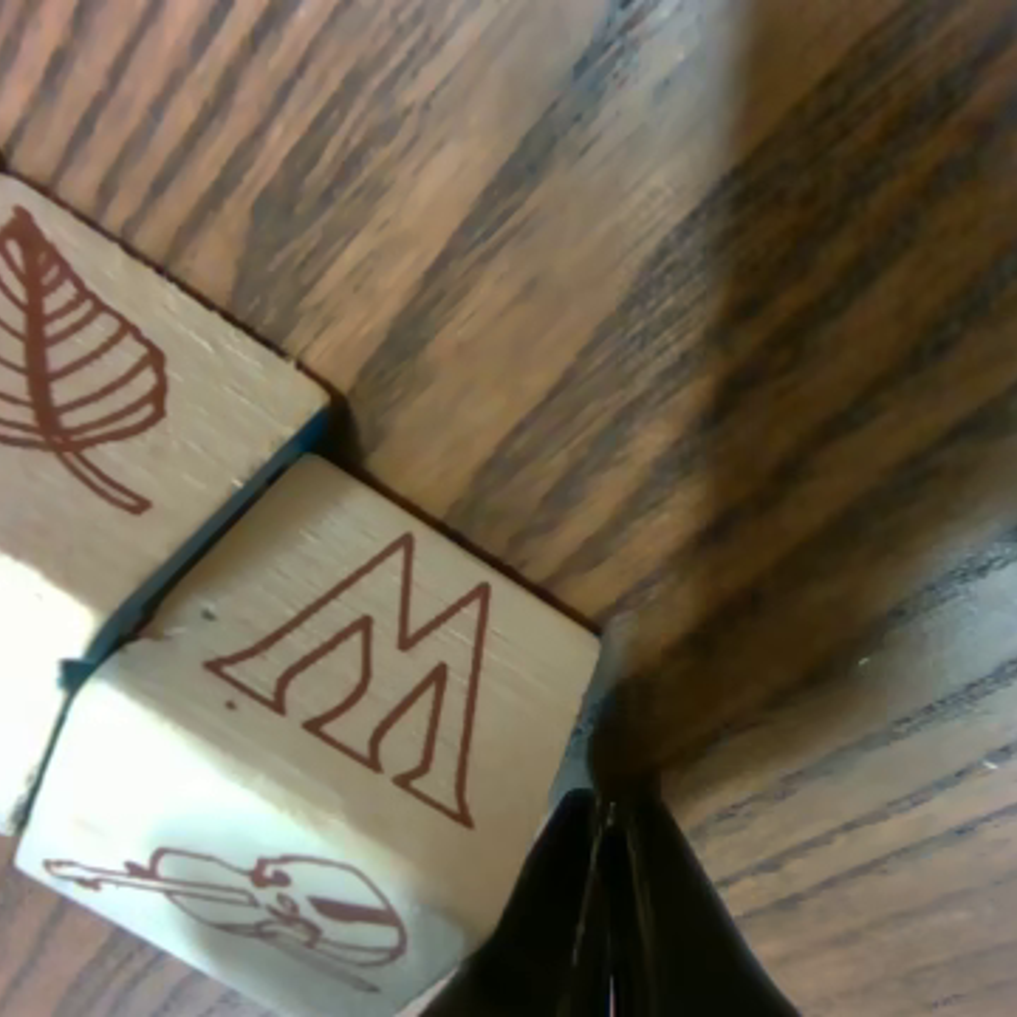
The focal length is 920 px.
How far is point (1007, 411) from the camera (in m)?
0.06
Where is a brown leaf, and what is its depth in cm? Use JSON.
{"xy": [4, 348], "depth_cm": 6.1}
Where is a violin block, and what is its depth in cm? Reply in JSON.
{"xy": [292, 809], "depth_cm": 6.0}
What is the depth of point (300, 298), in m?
0.07
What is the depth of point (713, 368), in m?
0.07
